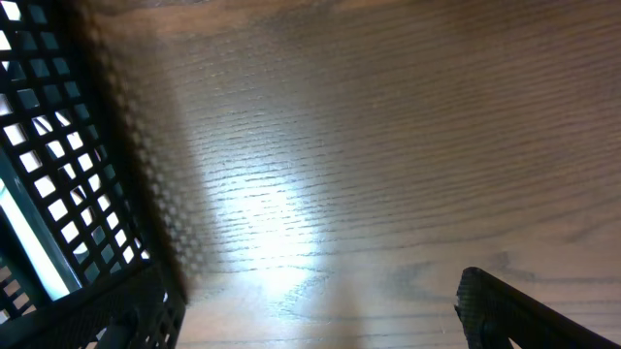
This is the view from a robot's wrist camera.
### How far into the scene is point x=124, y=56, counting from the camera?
approx. 18cm

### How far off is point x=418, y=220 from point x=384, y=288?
approx. 6cm

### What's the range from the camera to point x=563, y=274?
approx. 24cm

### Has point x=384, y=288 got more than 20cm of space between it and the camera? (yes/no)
yes

